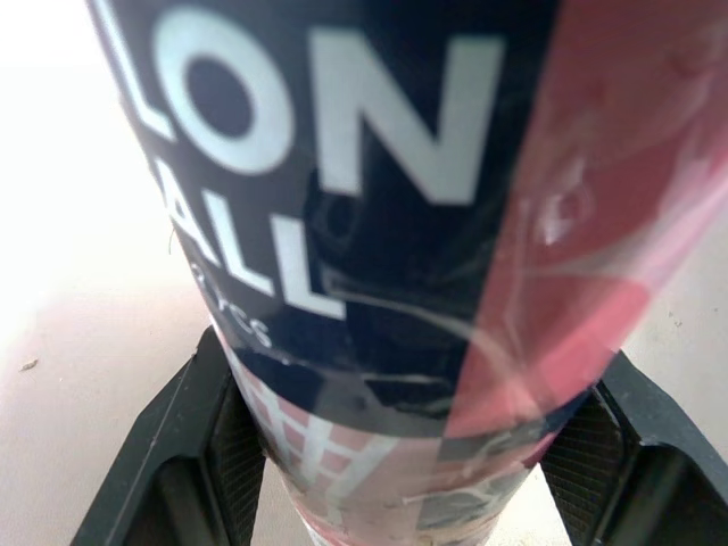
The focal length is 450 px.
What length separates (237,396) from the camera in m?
0.066

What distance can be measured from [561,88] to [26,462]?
0.445 feet

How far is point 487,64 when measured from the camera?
0.032 metres

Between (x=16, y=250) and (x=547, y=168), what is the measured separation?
14.7 centimetres

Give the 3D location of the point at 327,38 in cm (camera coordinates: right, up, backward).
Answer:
(-0.3, 1.7, -3.2)

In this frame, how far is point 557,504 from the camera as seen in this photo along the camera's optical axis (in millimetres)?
75

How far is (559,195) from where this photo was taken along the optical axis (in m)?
0.039

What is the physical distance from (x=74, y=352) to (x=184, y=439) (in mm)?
78

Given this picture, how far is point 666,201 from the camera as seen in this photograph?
0.044 metres

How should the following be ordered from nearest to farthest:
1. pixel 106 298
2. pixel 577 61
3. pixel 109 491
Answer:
pixel 577 61
pixel 109 491
pixel 106 298

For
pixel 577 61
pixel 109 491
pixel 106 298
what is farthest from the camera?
pixel 106 298

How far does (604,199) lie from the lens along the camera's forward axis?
0.041m

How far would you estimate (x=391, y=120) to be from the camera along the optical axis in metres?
0.035

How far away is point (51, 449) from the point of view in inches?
4.25

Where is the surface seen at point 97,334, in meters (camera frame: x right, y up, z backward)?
(-0.072, -0.017, -0.118)

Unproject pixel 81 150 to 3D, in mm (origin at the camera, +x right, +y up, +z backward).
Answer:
(-89, 38, -138)

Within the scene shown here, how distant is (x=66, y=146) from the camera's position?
13.8cm

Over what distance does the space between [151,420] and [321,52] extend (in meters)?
0.054

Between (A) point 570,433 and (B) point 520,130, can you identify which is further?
(A) point 570,433

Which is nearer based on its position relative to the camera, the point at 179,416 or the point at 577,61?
the point at 577,61

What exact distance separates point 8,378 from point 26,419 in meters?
0.013

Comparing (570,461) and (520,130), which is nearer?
(520,130)

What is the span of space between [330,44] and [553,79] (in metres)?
0.017
